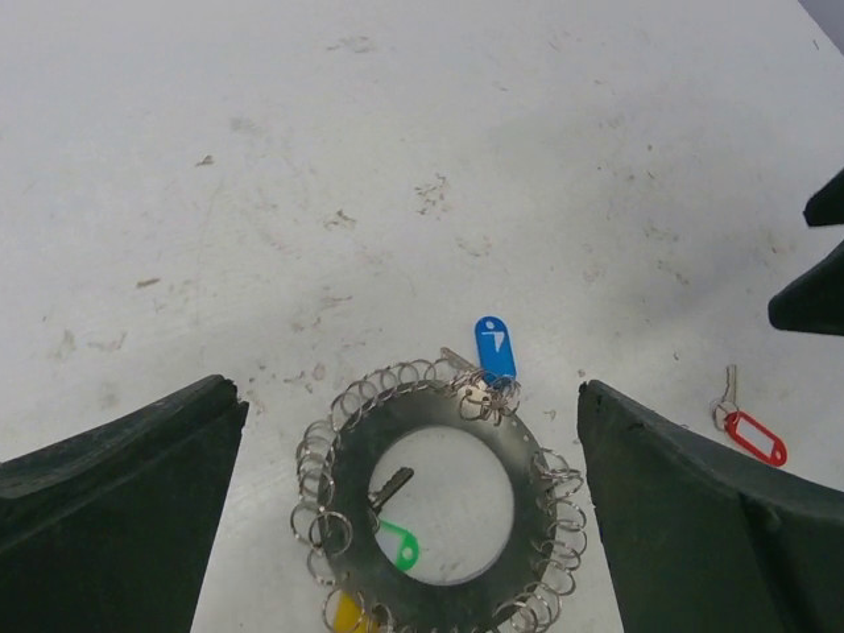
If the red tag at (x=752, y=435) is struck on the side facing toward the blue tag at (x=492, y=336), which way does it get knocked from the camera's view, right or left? right
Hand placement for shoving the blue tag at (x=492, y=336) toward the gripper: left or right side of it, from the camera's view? right
